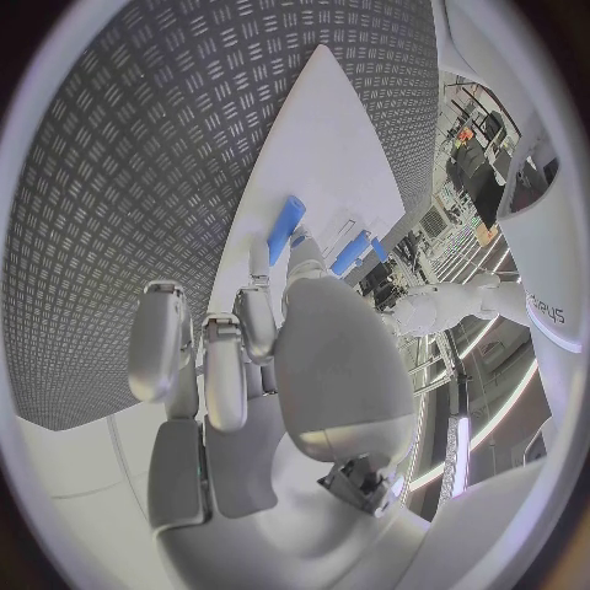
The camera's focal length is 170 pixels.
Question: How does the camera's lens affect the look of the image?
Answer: The wide-angle, fisheye-like lens bends straight lines and leaves dark, rounded corners.

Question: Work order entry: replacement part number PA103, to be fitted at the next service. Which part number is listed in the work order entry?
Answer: PA103

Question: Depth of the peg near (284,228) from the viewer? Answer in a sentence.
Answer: The depth is 11.4 centimeters.

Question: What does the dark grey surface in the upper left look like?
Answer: It is covered in a repeating pattern of short raised lines, like tread plate.

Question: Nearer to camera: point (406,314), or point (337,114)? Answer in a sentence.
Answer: The nearer one is point (337,114).

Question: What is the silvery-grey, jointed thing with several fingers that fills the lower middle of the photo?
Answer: A robot hand

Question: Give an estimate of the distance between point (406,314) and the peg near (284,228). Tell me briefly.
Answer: 39.0 centimeters

